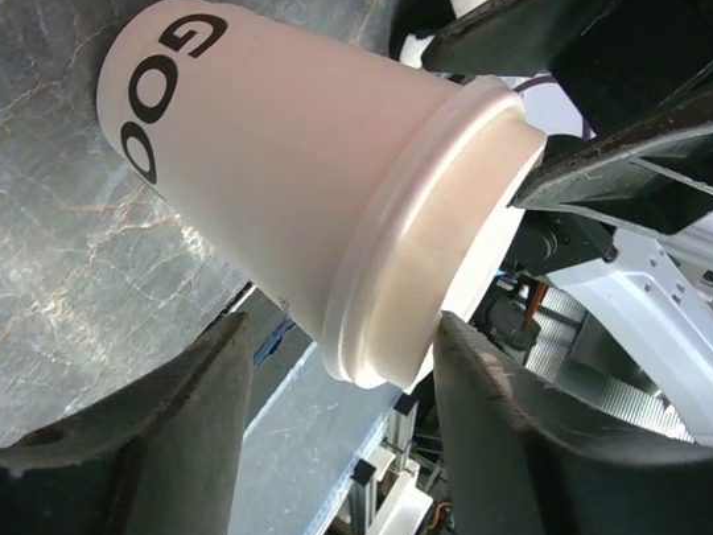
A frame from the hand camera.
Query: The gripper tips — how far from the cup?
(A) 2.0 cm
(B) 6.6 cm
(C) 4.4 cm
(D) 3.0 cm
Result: (C)
